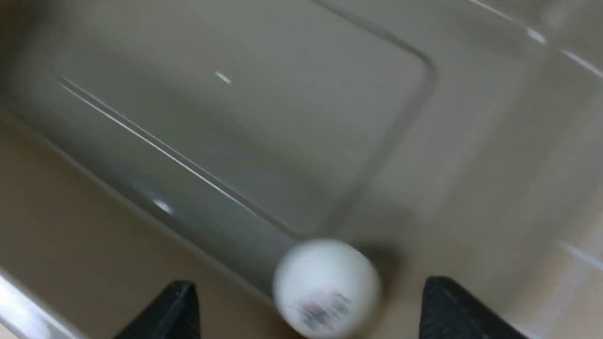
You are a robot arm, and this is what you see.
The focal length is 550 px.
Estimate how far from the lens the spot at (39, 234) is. 21cm
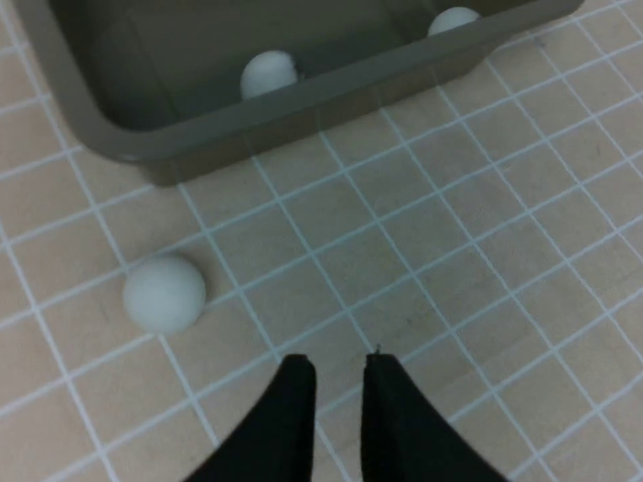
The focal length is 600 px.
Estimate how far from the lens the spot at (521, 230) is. 39cm
